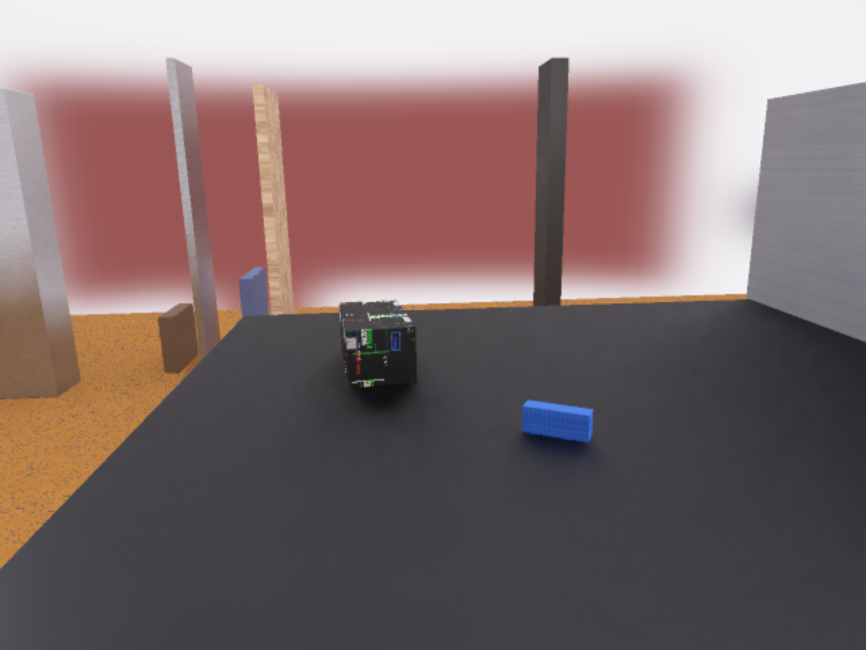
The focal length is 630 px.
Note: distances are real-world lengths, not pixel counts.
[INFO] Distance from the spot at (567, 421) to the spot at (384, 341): 22.2 centimeters
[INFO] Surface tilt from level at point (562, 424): 90 degrees
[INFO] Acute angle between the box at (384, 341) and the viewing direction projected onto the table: 11 degrees
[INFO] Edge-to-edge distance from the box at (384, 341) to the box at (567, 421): 15.8 centimeters
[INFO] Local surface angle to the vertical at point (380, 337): 0 degrees
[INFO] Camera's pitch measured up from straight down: 76 degrees
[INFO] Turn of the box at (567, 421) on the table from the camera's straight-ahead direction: 65 degrees
